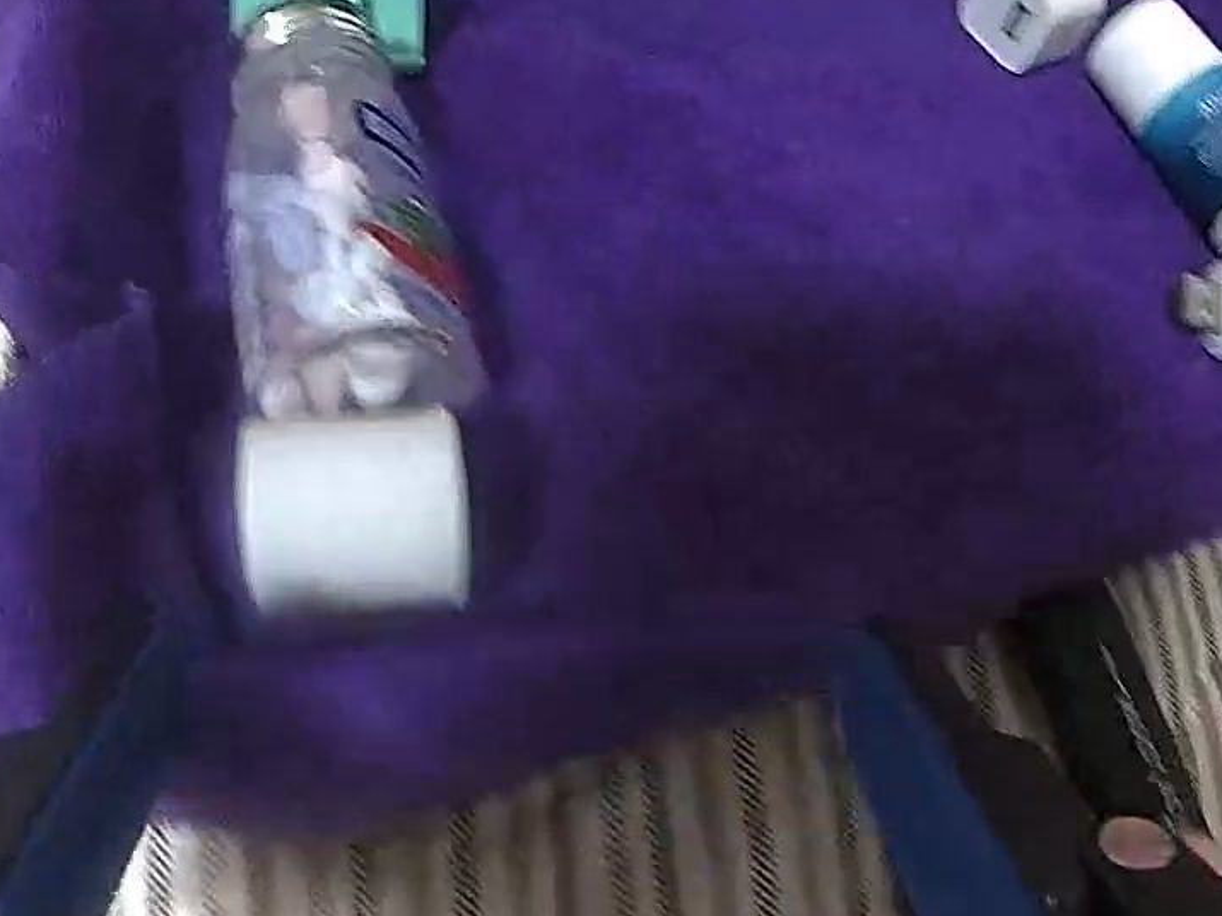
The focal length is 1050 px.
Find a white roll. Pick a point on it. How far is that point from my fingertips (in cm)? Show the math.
Where the fingertips would meet: at (513, 628), depth ≈ 13.1 cm
White roll: at (351, 520), depth ≈ 14.4 cm
Ahead = object depth − fingertip depth = 14.4 − 13.1 = 1.3 cm
Right of the fingertips ≈ -2.3 cm
Down from the fingertips ≈ -1.2 cm
Straight-line distance = √(ahead² + right² + down²) = √(1.3² + (-2.3)² + (-1.2)²) = 2.9 cm
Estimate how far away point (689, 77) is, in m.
0.240
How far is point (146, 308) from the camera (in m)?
0.160
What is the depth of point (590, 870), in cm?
15.0
